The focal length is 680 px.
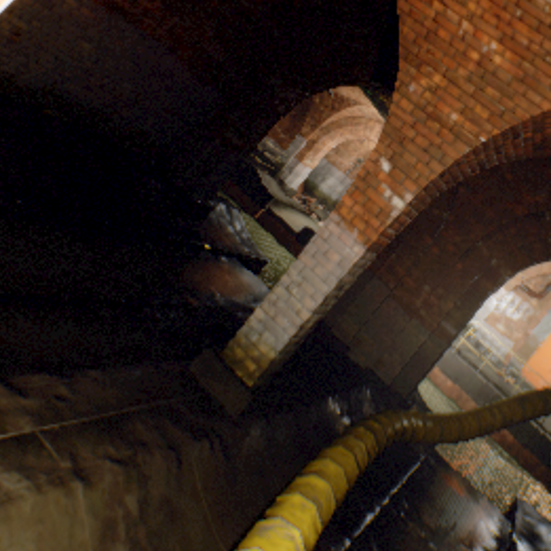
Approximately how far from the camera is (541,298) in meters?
23.9

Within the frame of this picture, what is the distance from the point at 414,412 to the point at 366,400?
2.43 ft

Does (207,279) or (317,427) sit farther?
(207,279)

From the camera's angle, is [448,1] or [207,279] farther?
[207,279]

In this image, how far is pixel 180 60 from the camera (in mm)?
10446

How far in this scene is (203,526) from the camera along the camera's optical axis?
5206mm

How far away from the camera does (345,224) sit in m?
6.14

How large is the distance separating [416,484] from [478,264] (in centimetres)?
319

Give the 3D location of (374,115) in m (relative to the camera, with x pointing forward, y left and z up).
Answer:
(25.62, -3.92, 6.30)

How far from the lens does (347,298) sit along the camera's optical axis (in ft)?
36.5

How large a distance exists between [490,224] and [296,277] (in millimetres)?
5156

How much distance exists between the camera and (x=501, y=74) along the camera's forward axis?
5.11 meters

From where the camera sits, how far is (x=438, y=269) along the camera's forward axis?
1056 cm

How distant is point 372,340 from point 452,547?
3.16 metres

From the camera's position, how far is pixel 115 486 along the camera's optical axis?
14.8ft

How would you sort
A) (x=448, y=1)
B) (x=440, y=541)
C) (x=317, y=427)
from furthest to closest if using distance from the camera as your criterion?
(x=440, y=541) → (x=317, y=427) → (x=448, y=1)

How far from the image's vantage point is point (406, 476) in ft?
30.8

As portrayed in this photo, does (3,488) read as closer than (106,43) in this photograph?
Yes

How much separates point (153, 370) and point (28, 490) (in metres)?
2.08

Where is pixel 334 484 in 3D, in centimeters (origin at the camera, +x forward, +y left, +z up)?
(587, -54, -162)

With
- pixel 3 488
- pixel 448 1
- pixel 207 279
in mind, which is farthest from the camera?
pixel 207 279

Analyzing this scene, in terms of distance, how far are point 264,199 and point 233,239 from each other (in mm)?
11774

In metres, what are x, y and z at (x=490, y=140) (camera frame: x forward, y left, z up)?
(5.51, -1.86, 1.15)
